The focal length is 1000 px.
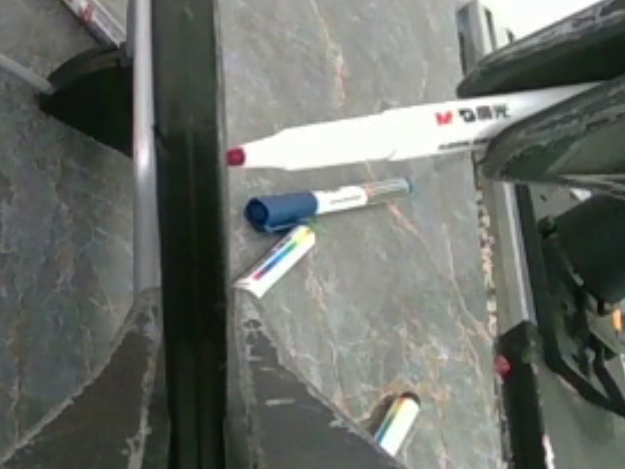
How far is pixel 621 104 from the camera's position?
0.621 feet

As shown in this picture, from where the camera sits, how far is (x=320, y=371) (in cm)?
39.0

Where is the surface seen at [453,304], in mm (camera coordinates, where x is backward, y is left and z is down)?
(-507, -69, 34)

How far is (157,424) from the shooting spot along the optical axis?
9.4 cm

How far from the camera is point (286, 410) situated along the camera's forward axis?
97mm

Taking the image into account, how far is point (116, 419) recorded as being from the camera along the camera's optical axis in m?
0.093

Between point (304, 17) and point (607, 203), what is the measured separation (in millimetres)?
211

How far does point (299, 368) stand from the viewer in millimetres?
380

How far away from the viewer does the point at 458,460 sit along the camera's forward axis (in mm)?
430

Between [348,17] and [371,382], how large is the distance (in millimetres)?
279

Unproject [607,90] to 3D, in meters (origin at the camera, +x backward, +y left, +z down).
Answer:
(-0.191, -0.055, -0.027)

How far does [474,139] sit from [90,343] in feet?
0.520

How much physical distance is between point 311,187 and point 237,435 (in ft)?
1.232

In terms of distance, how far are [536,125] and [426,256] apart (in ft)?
1.052

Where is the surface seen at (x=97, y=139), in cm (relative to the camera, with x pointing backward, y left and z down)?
(-36.2, 8.0, -3.5)

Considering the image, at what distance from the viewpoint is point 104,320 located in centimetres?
31.7

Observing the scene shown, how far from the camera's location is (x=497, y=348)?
1.686ft
